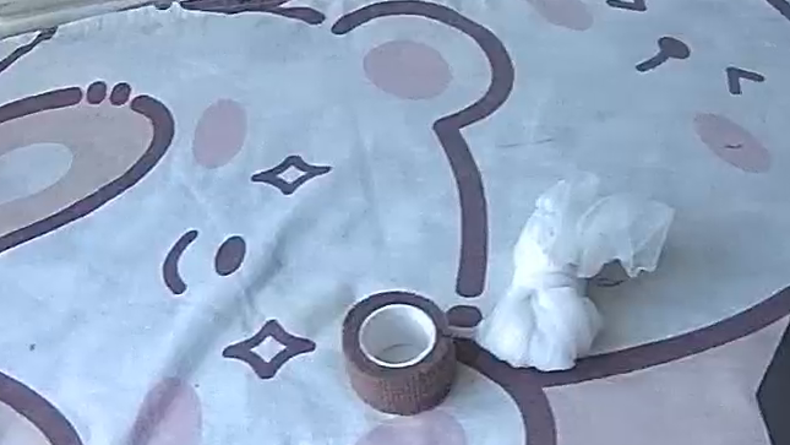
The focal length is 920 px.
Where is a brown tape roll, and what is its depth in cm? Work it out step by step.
Location: (398, 354)
Edges: (381, 293), (419, 414)
Apparent span = √((419 − 381)² + (414 − 293)²) = 127 px
Physical span ≈ 5.0 cm
Distance = focal length × physical span / apparent span = 920 × 5.0 / 127 = 36.2 cm
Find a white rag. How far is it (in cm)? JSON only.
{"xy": [570, 287], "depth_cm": 35.6}
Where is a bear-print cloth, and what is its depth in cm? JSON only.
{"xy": [74, 244], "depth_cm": 41.5}
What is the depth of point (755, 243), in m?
0.414
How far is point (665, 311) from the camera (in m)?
0.389
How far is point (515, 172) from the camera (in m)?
0.442
